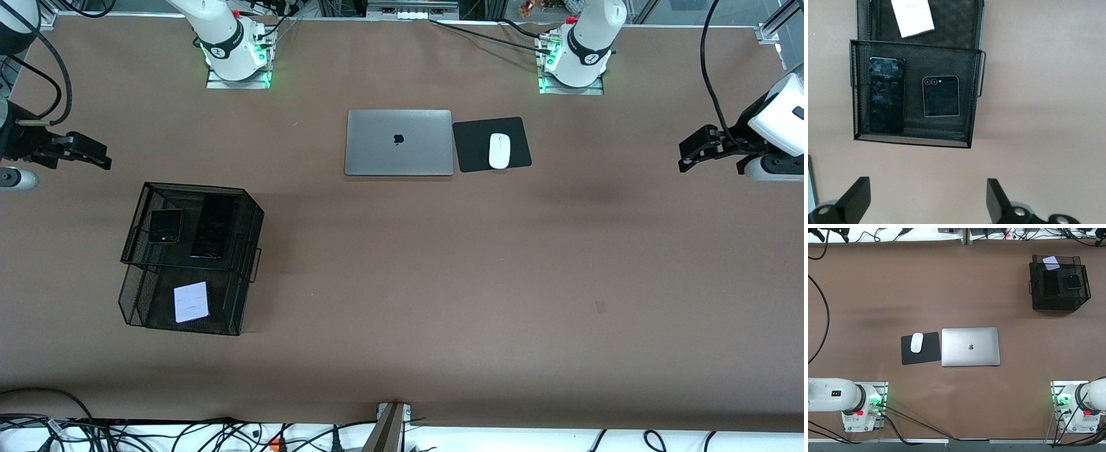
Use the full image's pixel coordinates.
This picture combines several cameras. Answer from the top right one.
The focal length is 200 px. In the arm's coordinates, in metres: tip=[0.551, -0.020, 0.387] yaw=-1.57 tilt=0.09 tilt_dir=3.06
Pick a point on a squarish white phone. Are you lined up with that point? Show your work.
Squarish white phone: at (913, 11)
Going straight down, the gripper lands at: (937, 115)
Gap right in the image ≈ -0.055 m
Gap up in the image ≈ 0.220 m
Image right, in the arm's axes = (cos(yaw), sin(yaw)) = (cos(-1.57), sin(-1.57)) = (0.001, -1.000)
Image up, in the arm's axes = (-sin(yaw), cos(yaw)) = (1.000, 0.001)
Move = gap right × image right + gap up × image up = -0.055 × (0.001, -1.000) + 0.220 × (1.000, 0.001) = (0.220, 0.055) m
Target = tip + move = (0.551, -0.020) + (0.220, 0.055) = (0.771, 0.035) m
Length of the move = √(0.220² + 0.055²) = 0.227 m
Lined up (within 0.02 m)? 0.227 ≥ 0.02, so no
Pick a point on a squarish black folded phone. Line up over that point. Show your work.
Squarish black folded phone: at (940, 95)
Going straight down, the gripper lands at: (937, 115)
Gap right in the image ≈ 0.007 m
Gap up in the image ≈ 0.039 m
Image right, in the arm's axes = (cos(yaw), sin(yaw)) = (cos(-1.57), sin(-1.57)) = (0.001, -1.000)
Image up, in the arm's axes = (-sin(yaw), cos(yaw)) = (1.000, 0.001)
Move = gap right × image right + gap up × image up = 0.007 × (0.001, -1.000) + 0.039 × (1.000, 0.001) = (0.039, -0.007) m
Target = tip + move = (0.551, -0.020) + (0.039, -0.007) = (0.590, -0.027) m
Length of the move = √(0.039² + (-0.007)²) = 0.040 m
Lined up before moving (within 0.02 m)? 0.040 ≥ 0.02, so no
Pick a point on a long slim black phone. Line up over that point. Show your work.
Long slim black phone: at (887, 95)
Going straight down, the gripper lands at: (937, 115)
Gap right in the image ≈ -0.105 m
Gap up in the image ≈ 0.040 m
Image right, in the arm's axes = (cos(yaw), sin(yaw)) = (cos(-1.57), sin(-1.57)) = (0.001, -1.000)
Image up, in the arm's axes = (-sin(yaw), cos(yaw)) = (1.000, 0.001)
Move = gap right × image right + gap up × image up = -0.105 × (0.001, -1.000) + 0.040 × (1.000, 0.001) = (0.040, 0.105) m
Target = tip + move = (0.551, -0.020) + (0.040, 0.105) = (0.591, 0.085) m
Length of the move = √(0.040² + 0.105²) = 0.112 m
Lined up before moving (within 0.02 m)? 0.112 ≥ 0.02, so no
